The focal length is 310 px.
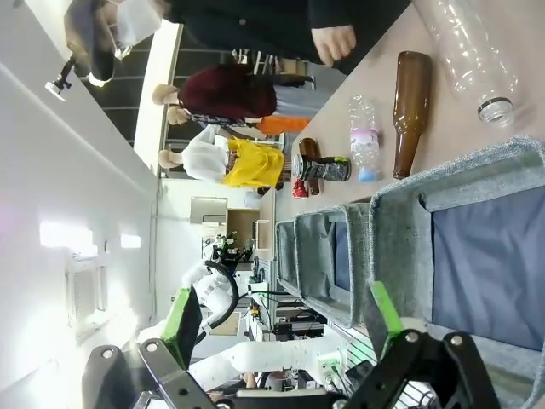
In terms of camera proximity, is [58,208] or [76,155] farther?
[76,155]

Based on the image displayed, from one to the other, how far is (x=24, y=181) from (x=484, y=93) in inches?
99.37

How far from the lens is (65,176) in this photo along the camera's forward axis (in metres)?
2.351

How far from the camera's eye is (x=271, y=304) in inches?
94.00

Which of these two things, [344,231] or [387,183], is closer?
[387,183]

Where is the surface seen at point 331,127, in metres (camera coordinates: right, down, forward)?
(0.161, -0.234, 0.823)

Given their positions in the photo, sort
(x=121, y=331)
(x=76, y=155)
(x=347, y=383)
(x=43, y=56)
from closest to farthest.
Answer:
1. (x=347, y=383)
2. (x=43, y=56)
3. (x=76, y=155)
4. (x=121, y=331)

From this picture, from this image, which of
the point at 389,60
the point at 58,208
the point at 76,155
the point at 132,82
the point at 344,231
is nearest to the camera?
the point at 389,60

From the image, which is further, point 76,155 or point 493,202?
point 76,155

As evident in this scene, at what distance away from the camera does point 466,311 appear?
0.318 meters

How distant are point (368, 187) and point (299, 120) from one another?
84.20 inches

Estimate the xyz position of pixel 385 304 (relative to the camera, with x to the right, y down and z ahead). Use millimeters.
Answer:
(46, 38, 117)

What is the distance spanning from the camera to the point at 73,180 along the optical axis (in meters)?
2.524

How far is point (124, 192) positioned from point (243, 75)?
112.44 inches

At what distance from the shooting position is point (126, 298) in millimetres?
3848

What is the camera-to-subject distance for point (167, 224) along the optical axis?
233.27 inches

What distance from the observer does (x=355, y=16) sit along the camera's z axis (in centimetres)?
56.2

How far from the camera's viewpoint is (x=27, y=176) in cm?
176.9

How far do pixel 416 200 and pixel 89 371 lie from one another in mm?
438

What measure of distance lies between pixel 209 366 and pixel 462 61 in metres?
1.014

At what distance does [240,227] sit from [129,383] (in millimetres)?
2873

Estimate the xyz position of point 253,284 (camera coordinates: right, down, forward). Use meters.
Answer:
(-0.181, 0.647, 2.714)

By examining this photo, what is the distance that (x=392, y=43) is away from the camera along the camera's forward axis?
0.486 meters
